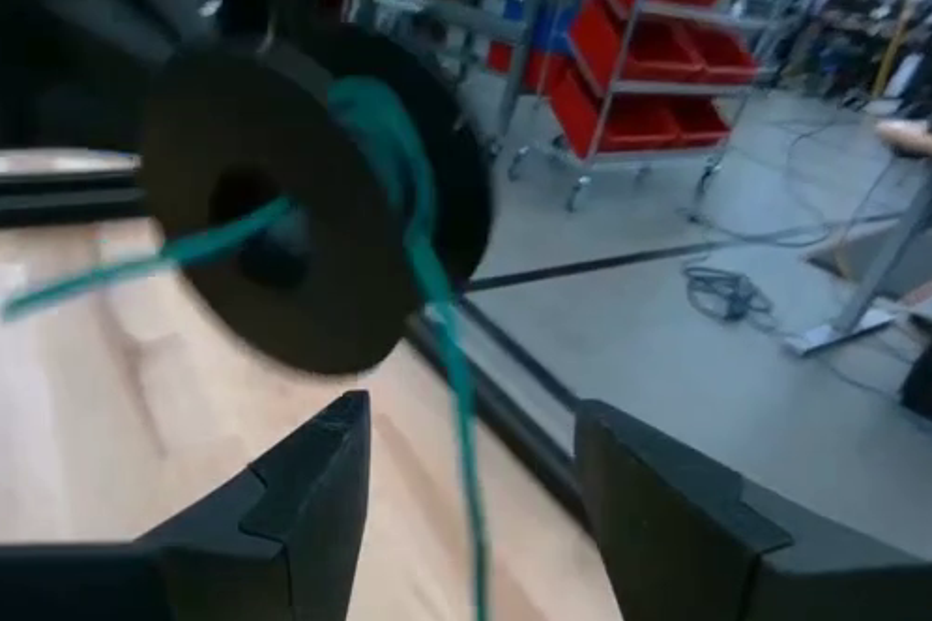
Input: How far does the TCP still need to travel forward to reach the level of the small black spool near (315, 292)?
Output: 1.4 cm in the pointing direction.
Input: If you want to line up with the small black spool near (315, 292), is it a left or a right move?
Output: For the small black spool near (315, 292), it's left.
